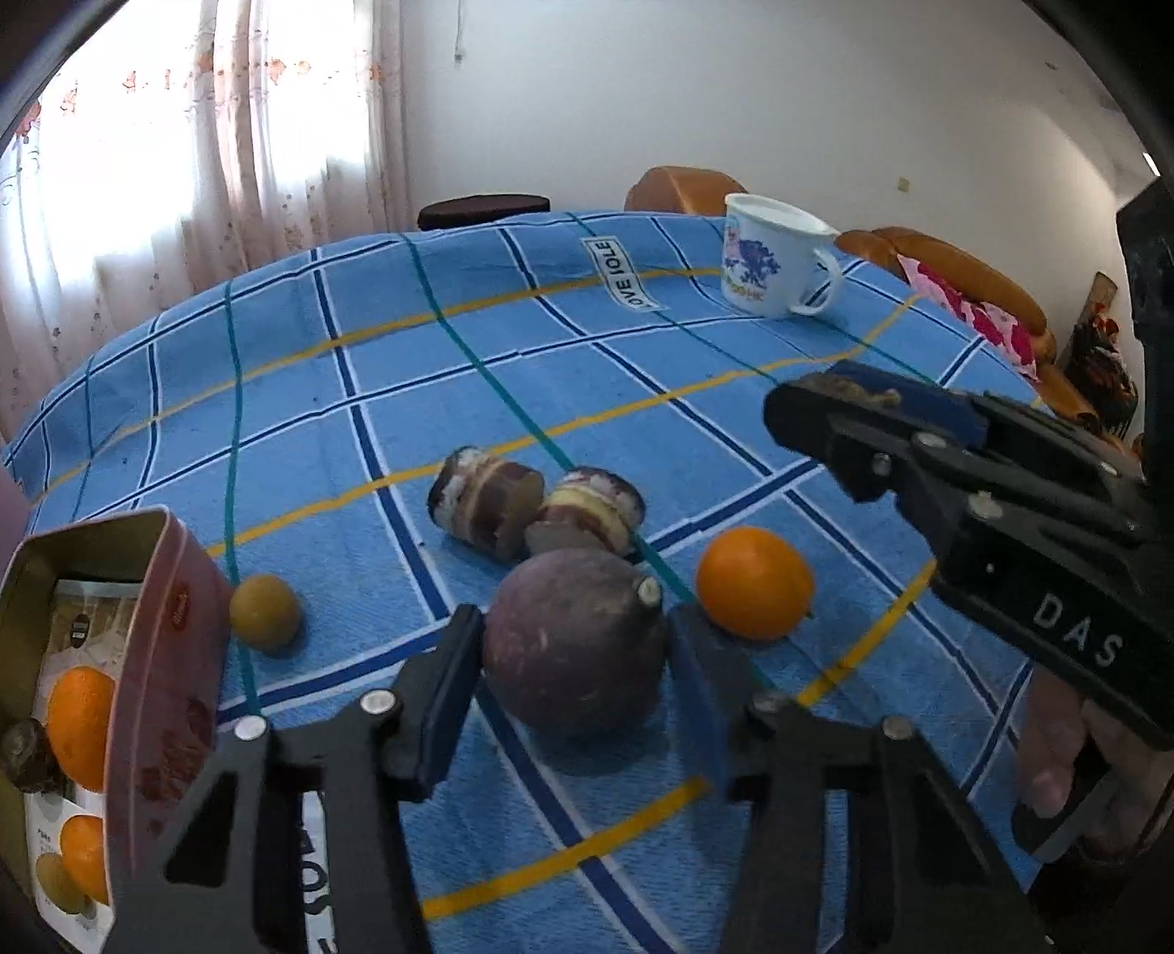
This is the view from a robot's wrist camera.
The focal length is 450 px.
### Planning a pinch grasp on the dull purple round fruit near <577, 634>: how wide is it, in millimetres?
44

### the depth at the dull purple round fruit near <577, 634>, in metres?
0.095

